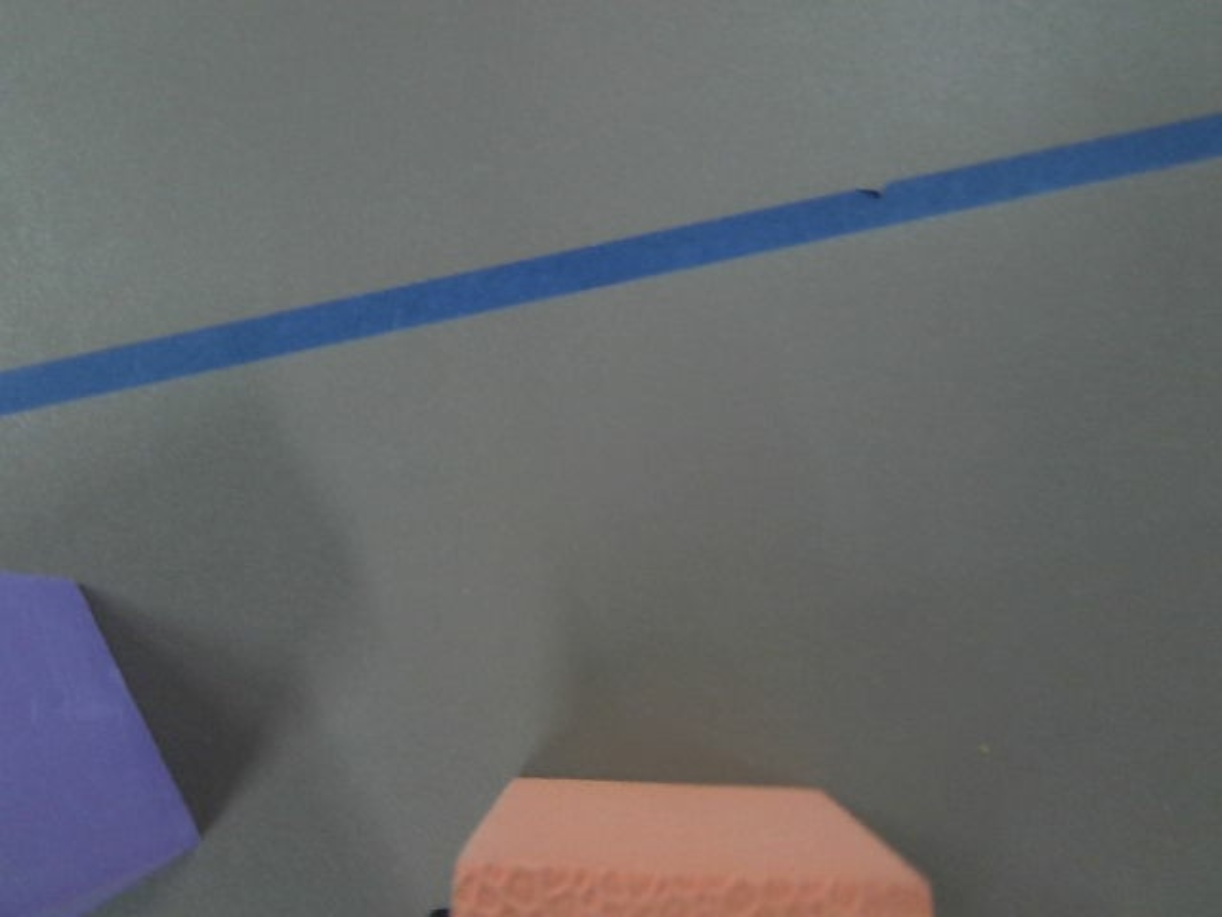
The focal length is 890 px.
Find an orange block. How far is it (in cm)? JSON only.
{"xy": [562, 849], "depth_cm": 12.7}
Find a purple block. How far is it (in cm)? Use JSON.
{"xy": [96, 816], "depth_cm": 14.9}
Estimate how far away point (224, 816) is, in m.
0.18
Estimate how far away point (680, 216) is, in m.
0.20
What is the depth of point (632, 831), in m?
0.14
